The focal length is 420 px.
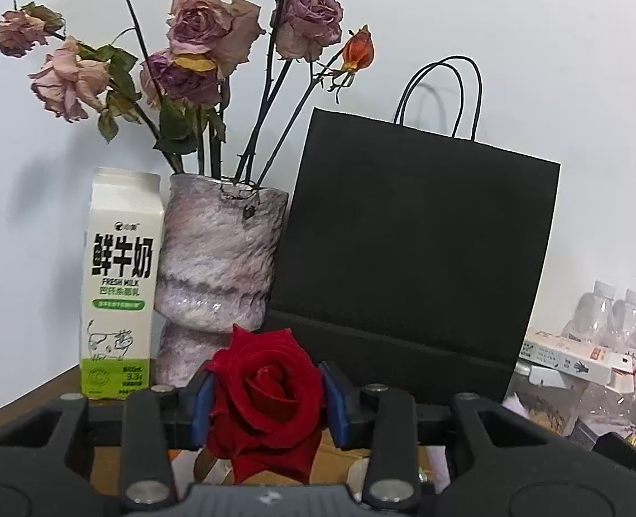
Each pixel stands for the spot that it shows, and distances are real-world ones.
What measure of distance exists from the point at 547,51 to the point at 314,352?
486 millimetres

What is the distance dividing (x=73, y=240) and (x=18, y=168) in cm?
17.1

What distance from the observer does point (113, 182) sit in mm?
368

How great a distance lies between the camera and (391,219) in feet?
1.257

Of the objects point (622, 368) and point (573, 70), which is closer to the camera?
point (622, 368)

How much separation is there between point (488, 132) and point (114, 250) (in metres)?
0.442

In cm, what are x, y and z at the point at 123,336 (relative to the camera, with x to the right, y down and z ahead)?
(-18.9, 7.7, 37.2)

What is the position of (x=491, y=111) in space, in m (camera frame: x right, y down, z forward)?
(0.219, -0.182, 0.466)

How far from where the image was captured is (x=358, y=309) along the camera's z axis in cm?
39.1

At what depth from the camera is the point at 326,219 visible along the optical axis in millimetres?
390

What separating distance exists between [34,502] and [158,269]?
0.371 metres

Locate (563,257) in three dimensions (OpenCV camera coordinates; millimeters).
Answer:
(321, -3, 475)

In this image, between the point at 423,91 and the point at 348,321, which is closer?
the point at 348,321

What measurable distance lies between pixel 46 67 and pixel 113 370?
0.295m

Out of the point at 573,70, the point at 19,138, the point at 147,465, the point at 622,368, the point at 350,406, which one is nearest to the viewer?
the point at 147,465

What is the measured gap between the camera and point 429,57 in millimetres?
466

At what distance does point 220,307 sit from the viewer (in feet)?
1.274

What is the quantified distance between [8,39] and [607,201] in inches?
29.52

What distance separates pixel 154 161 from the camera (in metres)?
0.508

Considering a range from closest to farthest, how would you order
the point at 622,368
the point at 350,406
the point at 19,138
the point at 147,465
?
the point at 147,465 < the point at 350,406 < the point at 622,368 < the point at 19,138

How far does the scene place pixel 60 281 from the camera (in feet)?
1.764

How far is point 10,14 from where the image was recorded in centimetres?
29.6

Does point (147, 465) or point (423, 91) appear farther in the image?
point (423, 91)
